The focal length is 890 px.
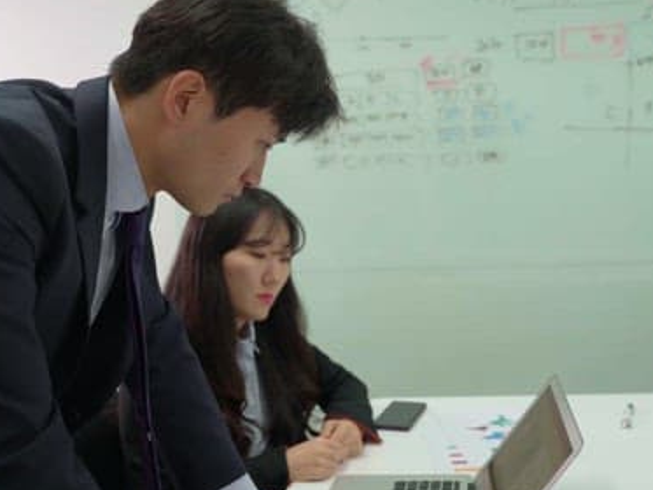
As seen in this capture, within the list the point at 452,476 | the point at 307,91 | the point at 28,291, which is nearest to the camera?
the point at 28,291

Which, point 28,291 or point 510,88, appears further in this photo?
point 510,88

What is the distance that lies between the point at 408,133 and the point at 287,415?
1303 millimetres

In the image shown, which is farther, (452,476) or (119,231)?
(452,476)

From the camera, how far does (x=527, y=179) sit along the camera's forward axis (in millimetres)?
2752

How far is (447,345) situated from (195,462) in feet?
5.48

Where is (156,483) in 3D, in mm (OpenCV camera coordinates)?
(-215, 303, 1123)

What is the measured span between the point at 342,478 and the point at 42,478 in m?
0.64

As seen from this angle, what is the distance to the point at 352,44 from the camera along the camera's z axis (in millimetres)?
2749

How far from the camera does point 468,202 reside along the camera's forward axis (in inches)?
109

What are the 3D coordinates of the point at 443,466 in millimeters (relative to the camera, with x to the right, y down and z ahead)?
(191, 361, 1434)

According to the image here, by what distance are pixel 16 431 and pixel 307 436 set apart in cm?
96

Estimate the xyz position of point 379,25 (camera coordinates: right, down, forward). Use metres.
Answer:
(0.16, -0.67, 2.74)

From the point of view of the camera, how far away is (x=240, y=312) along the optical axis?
5.54 feet

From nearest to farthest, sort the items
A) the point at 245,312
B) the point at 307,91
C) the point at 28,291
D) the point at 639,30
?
1. the point at 28,291
2. the point at 307,91
3. the point at 245,312
4. the point at 639,30

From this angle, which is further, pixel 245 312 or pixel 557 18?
pixel 557 18

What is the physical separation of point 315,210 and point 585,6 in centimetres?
103

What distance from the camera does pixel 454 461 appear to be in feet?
4.78

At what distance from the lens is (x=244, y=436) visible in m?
1.58

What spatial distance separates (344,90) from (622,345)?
1.19 m

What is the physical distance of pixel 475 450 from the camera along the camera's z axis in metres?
1.51

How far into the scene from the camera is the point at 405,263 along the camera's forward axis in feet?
9.23

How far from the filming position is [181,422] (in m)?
1.27
